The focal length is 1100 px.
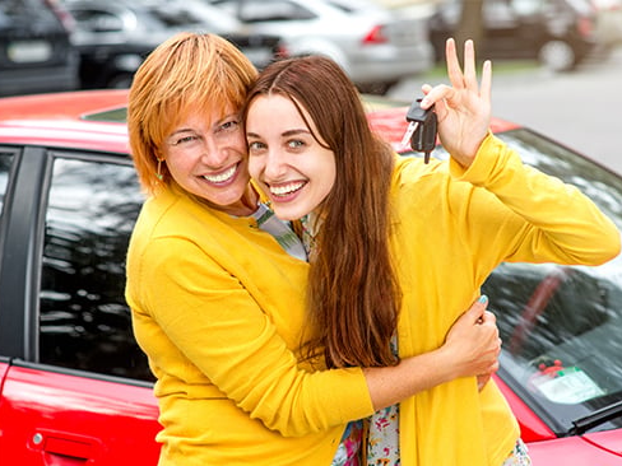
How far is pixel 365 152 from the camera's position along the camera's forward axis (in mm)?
1982

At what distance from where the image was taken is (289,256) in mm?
2056

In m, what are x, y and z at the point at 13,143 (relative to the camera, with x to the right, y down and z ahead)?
(-0.80, -0.24, 2.95)

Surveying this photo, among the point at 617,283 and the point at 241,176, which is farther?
the point at 617,283

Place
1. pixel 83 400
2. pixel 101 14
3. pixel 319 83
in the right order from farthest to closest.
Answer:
1. pixel 101 14
2. pixel 83 400
3. pixel 319 83

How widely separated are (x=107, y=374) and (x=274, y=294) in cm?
82

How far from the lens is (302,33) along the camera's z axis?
14594mm

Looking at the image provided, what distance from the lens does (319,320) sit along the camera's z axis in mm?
2008

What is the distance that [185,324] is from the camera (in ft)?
6.47

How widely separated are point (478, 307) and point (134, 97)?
752 millimetres

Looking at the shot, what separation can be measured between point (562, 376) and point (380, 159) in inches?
32.7

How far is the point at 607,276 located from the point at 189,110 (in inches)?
51.8

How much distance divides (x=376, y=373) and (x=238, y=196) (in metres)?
0.42

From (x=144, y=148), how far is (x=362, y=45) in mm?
12418

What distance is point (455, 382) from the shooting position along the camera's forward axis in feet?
6.64

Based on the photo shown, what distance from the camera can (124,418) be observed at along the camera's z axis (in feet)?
8.33

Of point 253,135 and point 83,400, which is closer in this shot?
point 253,135

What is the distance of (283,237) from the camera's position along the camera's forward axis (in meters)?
2.10

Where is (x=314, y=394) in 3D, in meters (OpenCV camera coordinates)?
(0.01, 0.29, 1.96)

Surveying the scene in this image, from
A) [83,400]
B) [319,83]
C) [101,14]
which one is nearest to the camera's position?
[319,83]

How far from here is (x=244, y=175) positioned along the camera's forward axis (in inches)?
82.6

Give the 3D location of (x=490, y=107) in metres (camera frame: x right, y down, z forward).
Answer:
(0.31, -0.22, 1.93)
